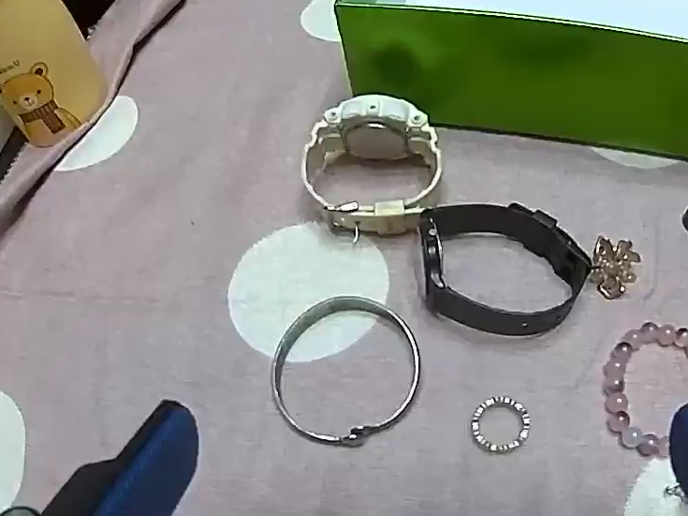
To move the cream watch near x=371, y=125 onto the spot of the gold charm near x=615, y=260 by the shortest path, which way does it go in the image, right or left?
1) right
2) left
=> 1) right
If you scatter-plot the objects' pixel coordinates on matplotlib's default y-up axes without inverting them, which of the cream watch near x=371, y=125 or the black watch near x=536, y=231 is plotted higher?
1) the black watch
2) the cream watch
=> 1) the black watch
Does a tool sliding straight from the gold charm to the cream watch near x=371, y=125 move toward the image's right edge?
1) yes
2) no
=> 2) no
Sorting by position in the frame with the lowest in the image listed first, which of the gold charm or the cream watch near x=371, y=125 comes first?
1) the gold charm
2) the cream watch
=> 1) the gold charm
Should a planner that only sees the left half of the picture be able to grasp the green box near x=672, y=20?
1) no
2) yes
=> 1) no
